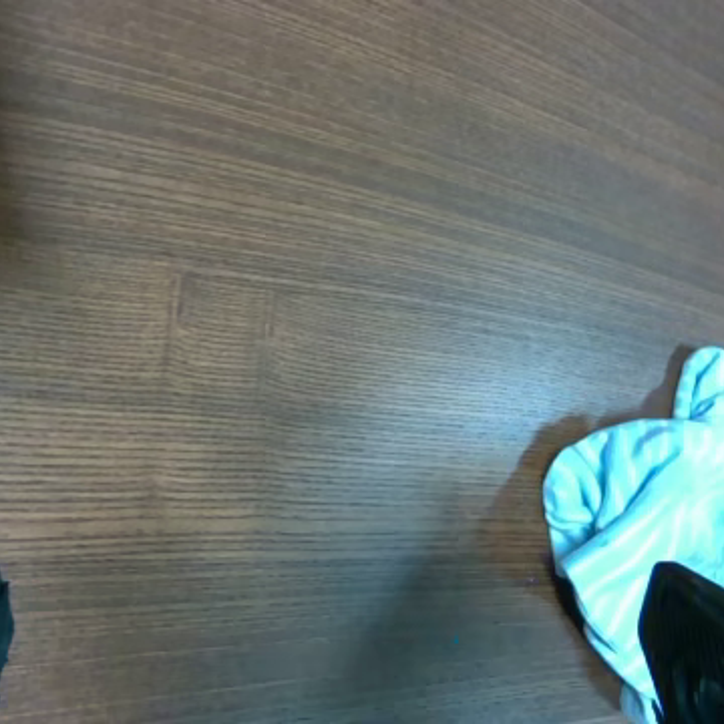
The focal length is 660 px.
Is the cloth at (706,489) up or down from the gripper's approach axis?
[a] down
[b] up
a
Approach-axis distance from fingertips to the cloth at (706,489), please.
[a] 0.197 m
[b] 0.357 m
a
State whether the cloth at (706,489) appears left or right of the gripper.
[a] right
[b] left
a
